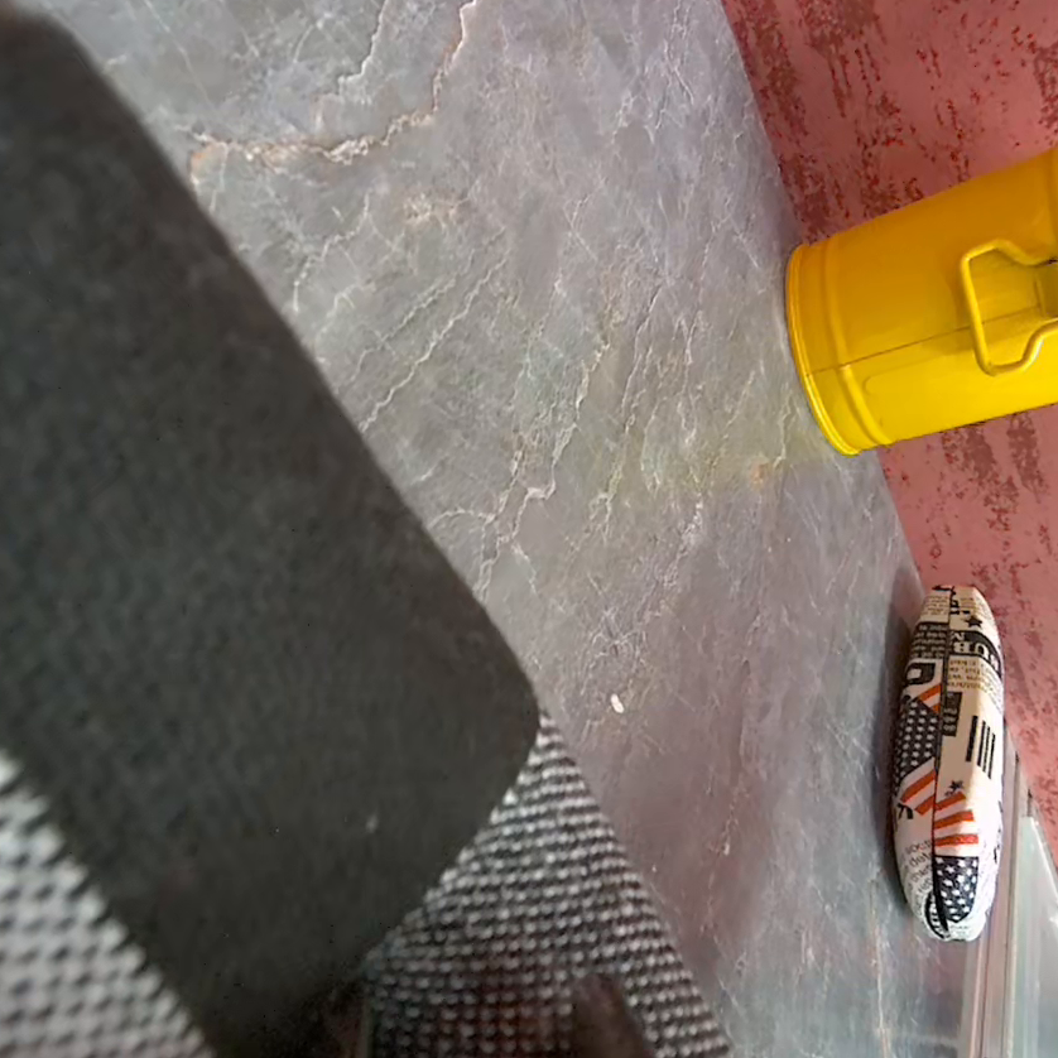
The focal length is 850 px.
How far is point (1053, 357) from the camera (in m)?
0.306
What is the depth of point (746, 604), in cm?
28.3
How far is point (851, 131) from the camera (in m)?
0.422
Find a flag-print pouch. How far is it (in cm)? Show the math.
Location: (951, 764)
Endpoints: (948, 587), (948, 941)
Apparent span = 941 - 587 = 354 px
Physical span: about 14.9 cm
Distance from the camera = focal length * physical span / apparent span = 850 * 14.9 / 354 = 35.8 cm
